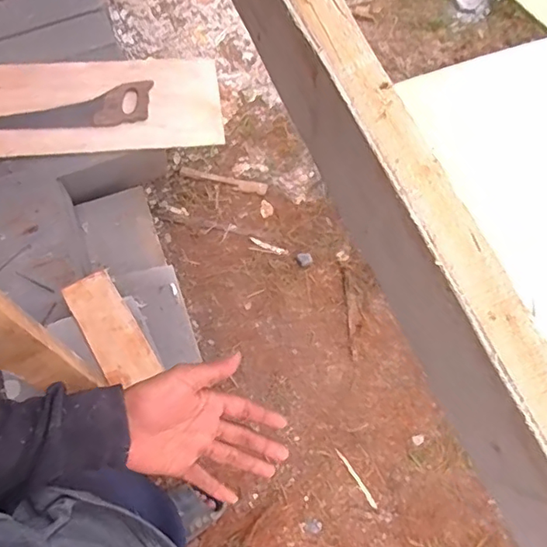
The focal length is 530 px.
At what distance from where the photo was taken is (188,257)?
148.8 cm

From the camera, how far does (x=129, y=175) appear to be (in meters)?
1.470

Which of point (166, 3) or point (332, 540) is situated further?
point (166, 3)

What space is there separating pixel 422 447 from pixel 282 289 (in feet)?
1.768

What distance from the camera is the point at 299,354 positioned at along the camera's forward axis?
1401 millimetres

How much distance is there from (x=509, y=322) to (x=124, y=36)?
143.8 cm

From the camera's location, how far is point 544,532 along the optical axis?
0.662 m

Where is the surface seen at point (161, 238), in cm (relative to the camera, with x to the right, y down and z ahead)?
(-32.0, -9.8, 150.5)

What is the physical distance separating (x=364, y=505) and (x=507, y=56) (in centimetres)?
128.6

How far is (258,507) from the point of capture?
4.123 ft

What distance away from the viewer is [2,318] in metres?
0.476

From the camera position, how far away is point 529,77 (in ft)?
5.433

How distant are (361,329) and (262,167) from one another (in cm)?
55.9

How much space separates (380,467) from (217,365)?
3.293 feet

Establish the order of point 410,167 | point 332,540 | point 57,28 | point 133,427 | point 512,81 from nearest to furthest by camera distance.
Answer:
point 133,427, point 410,167, point 332,540, point 57,28, point 512,81

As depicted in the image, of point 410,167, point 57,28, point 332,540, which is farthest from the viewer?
point 57,28

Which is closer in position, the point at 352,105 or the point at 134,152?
the point at 352,105

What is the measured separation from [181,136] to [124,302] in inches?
22.15

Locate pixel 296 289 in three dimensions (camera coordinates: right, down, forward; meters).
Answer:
(0.059, 0.047, 1.469)

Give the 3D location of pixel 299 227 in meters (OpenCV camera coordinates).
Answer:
(0.073, -0.130, 1.553)

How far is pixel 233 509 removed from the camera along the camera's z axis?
1257mm

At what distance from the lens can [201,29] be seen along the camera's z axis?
5.476ft

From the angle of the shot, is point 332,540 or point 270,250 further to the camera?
point 270,250
